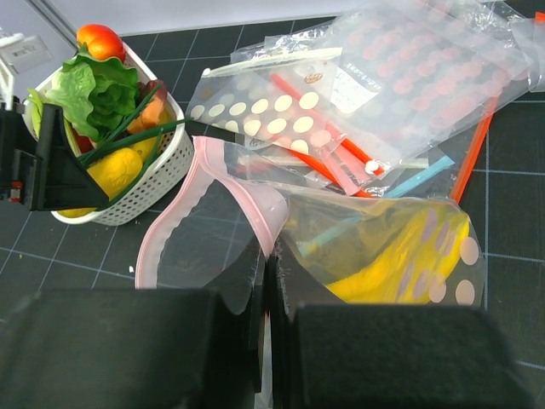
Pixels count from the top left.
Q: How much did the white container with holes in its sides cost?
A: Can't tell from the photo.
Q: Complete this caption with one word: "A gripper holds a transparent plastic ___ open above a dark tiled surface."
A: bag
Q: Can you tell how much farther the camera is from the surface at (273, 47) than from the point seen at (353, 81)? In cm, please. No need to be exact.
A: 8 centimetres, approximately.
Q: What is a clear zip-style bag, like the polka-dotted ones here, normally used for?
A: It is used for storing small items or food and keeping them sealed.
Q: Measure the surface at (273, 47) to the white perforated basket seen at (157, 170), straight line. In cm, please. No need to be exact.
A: Roughly 30 centimetres.
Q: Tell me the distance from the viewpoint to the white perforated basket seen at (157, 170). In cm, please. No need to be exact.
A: It's about 46 centimetres away.
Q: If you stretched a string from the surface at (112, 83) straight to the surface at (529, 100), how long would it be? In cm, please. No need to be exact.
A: Estimated: 57 centimetres.
